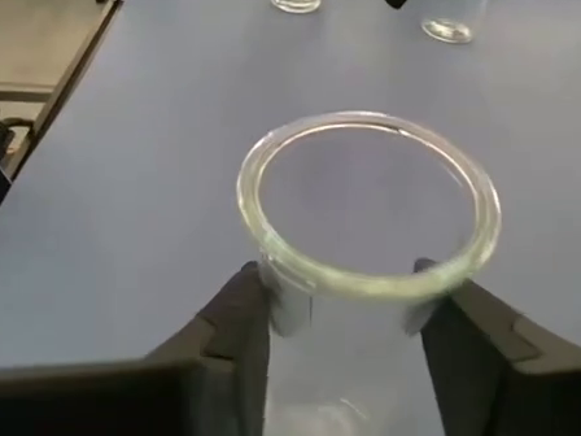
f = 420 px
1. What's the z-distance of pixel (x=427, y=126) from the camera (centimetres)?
33.1
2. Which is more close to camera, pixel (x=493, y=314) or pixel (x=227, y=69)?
pixel (x=493, y=314)
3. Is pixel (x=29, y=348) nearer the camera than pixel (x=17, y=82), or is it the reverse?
pixel (x=29, y=348)
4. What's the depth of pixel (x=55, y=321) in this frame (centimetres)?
20.6
